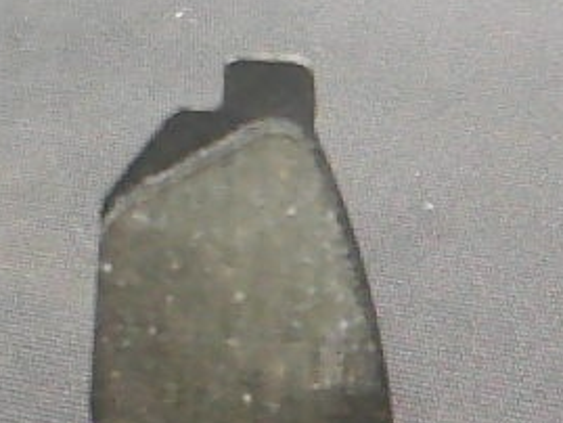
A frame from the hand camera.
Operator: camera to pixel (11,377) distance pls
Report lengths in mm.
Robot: approximately 380mm
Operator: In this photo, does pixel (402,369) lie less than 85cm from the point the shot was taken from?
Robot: yes
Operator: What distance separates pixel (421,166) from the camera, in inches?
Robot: approximately 17.4in
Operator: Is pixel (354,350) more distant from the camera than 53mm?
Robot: yes
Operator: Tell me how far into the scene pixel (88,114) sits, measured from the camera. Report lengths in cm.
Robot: approximately 48.2cm
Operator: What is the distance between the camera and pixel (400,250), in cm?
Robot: approximately 41.0cm
